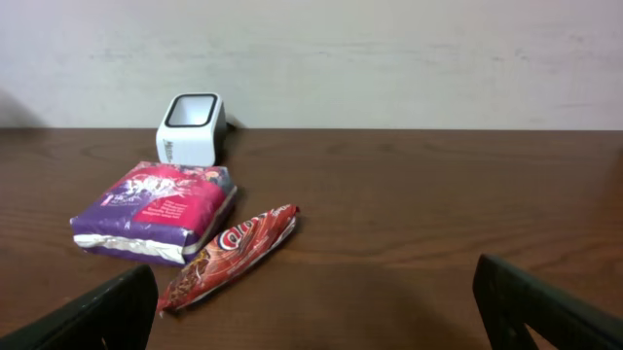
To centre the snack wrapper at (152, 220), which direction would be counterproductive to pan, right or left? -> right
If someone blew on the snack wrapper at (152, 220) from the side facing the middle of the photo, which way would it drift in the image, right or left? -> left
